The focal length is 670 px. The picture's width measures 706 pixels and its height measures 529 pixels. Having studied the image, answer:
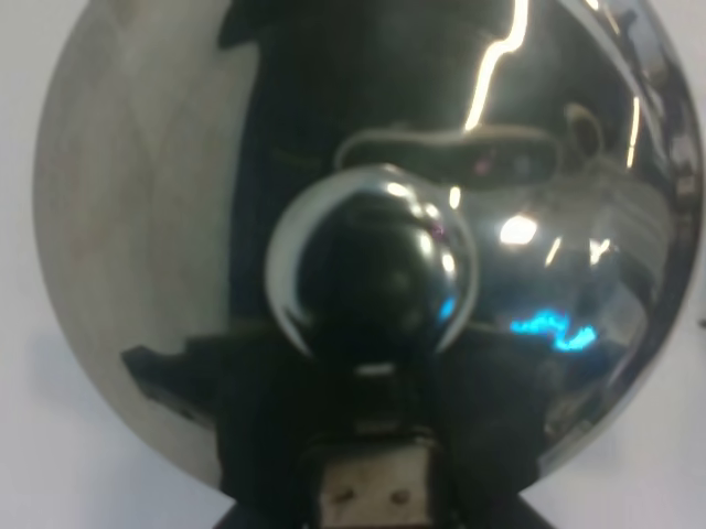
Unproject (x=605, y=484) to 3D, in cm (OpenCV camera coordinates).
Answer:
(8.5, 7.5, 22.7)

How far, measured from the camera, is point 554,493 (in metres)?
0.233

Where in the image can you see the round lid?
[167,220]

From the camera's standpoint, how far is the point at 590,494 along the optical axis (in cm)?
22.8

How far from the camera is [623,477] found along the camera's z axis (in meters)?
0.225

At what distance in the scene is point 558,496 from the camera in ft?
0.761

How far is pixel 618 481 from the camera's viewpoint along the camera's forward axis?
0.225 m

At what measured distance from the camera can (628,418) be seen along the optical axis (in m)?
0.224

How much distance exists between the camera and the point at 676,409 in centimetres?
21.9

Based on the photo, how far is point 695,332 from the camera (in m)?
0.217
